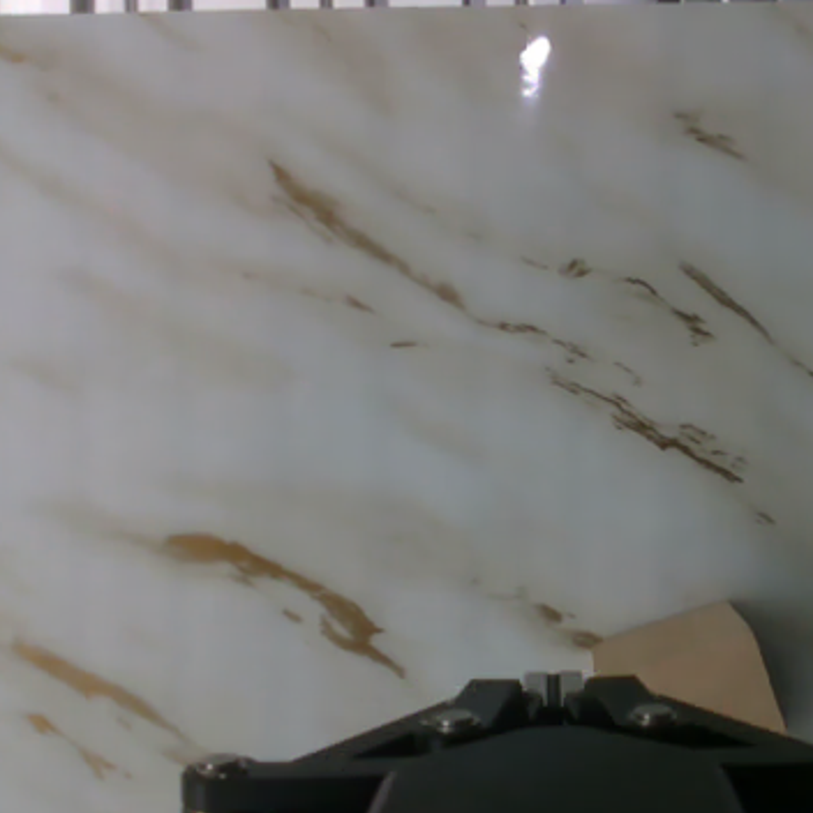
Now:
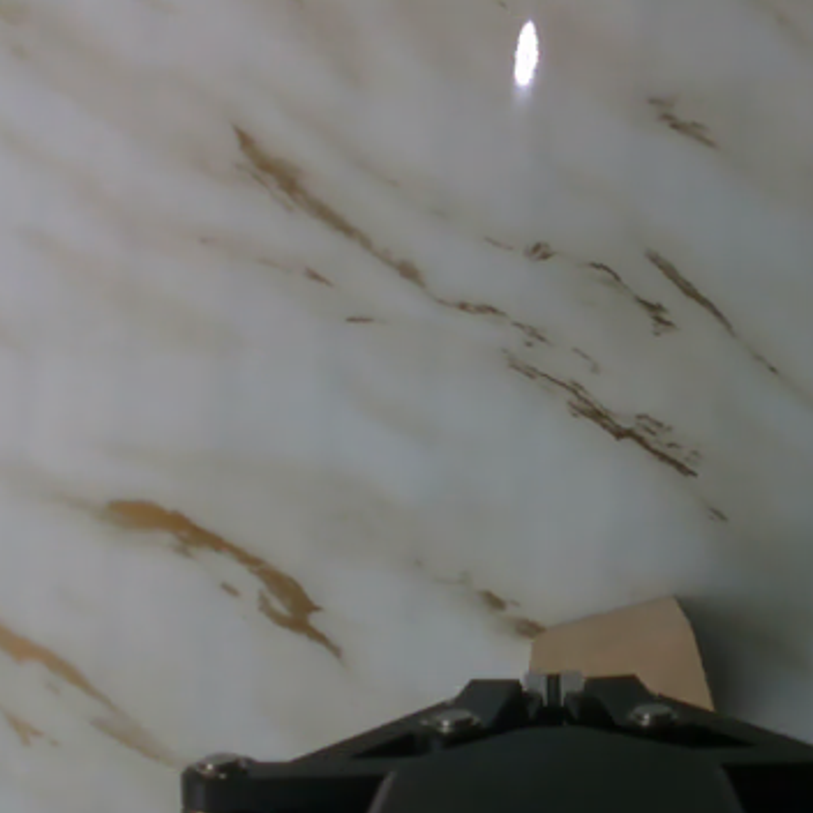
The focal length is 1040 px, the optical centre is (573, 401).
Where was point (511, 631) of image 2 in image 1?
[569, 643]
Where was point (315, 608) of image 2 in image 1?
[376, 630]
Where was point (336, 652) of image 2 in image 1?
[399, 672]
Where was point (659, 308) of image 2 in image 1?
[696, 319]
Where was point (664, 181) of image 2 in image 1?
[694, 193]
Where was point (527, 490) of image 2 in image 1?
[576, 504]
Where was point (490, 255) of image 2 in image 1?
[527, 274]
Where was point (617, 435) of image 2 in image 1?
[662, 445]
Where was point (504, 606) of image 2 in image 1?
[561, 618]
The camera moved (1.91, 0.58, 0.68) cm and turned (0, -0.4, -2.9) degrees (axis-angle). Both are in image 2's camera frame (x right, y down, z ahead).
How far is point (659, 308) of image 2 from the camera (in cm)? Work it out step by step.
Same point in image 1: (696, 319)
Lens distortion: small
Corrected for the turn = (696, 319) rotated by (0, 0.4, 2.9) degrees = (707, 325)
Parallax in x = 707 − 659 = 48 px
Pixels from centre = 707 − 573 = 134 px
Depth = (focal length × move right − pixels from centre × move ahead) / parallax = (1040 × 1.91 − 134 × 0.68) / 48 = (1986.4 − 91.12) / 48 = 1895.28 / 48 = 39.5 cm
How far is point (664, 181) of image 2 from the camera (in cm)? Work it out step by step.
Same point in image 1: (694, 193)
Lens distortion: small
Corrected for the turn = (694, 193) rotated by (0, 0.4, 2.9) degrees = (712, 199)
Parallax in x = 712 − 664 = 48 px
Pixels from centre = 712 − 573 = 139 px
Depth = (focal length × move right − pixels from centre × move ahead) / parallax = (1040 × 1.91 − 139 × 0.68) / 48 = (1986.4 − 94.52) / 48 = 1891.88 / 48 = 39.4 cm
